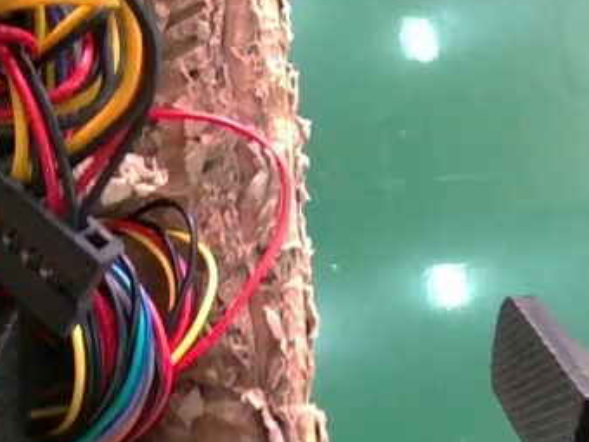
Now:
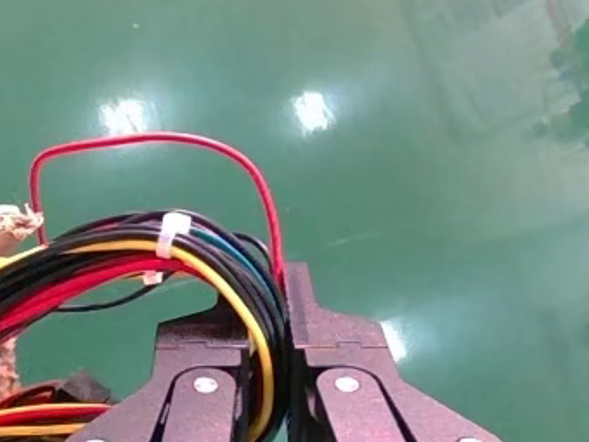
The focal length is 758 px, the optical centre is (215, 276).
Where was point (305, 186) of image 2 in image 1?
[417, 112]
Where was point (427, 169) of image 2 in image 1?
[545, 116]
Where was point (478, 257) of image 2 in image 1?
[580, 219]
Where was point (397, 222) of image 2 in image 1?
[504, 167]
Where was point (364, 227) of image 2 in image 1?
[469, 167]
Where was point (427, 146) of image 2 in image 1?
[550, 91]
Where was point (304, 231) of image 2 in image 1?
[407, 159]
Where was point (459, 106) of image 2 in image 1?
out of view
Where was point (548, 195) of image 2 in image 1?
out of view
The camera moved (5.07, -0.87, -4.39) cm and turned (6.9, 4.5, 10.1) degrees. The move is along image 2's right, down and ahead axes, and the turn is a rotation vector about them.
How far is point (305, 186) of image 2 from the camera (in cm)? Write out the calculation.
Match in image 1: (417, 112)
Lens distortion: small
Corrected for the turn = (417, 112) rotated by (-6.9, -4.5, -10.1) degrees = (329, 181)
Shift in x = 329 - 305 = 24 px
Pixels from centre = 329 - 215 = 114 px
Depth = (focal length * move right - pixels from centre * move ahead) / shift = (758 * 5.07 - 114 * (-4.39)) / 24 = (3843.06 - (-500.46)) / 24 = 4343.52 / 24 = 181.0 cm
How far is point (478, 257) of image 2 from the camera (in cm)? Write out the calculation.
Match in image 1: (580, 219)
Lens distortion: small
Corrected for the turn = (580, 219) rotated by (-6.9, -4.5, -10.1) degrees = (500, 255)
Shift in x = 500 - 478 = 22 px
Pixels from centre = 500 - 215 = 285 px
Depth = (focal length * move right - pixels from centre * move ahead) / shift = (758 * 5.07 - 285 * (-4.39)) / 22 = (3843.06 - (-1251.15)) / 22 = 5094.21 / 22 = 231.6 cm
